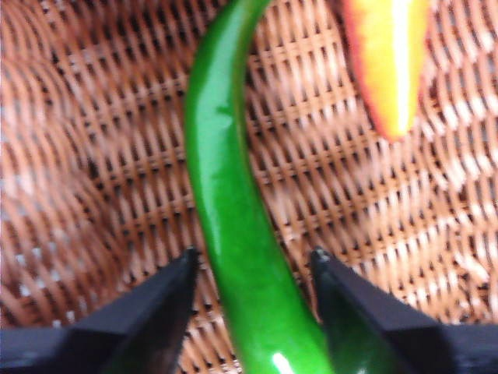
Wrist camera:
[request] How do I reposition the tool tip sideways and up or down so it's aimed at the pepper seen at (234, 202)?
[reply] Adjust 0.8 centimeters left and 2.6 centimeters up.
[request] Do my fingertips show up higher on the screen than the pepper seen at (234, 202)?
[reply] No.
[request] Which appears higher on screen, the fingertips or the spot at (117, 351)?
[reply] In the photo, the fingertips appear higher than the spot at (117, 351).
